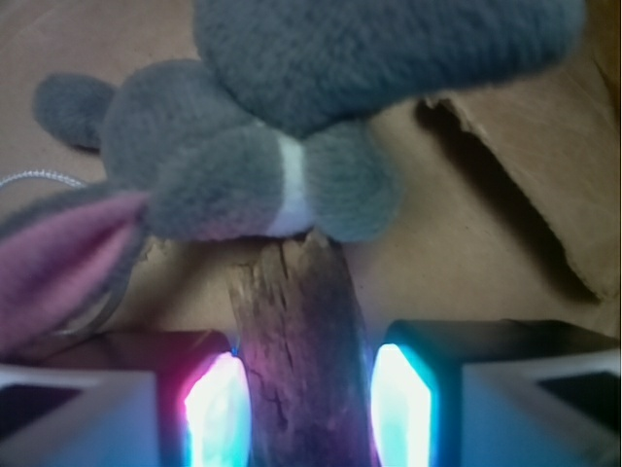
What's the camera depth reading for the point at (73, 24)?
6.5 cm

Give the depth of the point at (536, 166) relative to the camera.
7.5 cm

Find the distance between the point at (510, 95) and the camera.
7.8 cm

